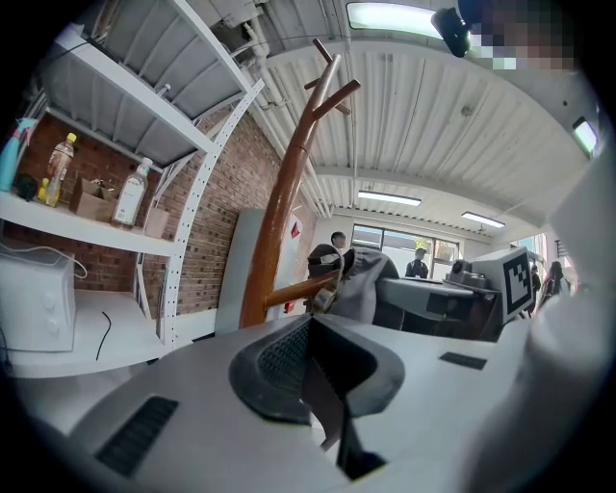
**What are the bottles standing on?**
A white metal shelf

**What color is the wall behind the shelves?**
Reddish brown

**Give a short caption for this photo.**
A fisheye view of a workshop-like room with a wooden coat stand, metal shelving and people in the background.

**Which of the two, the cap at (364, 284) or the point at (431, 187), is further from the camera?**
The point at (431, 187) is further away.

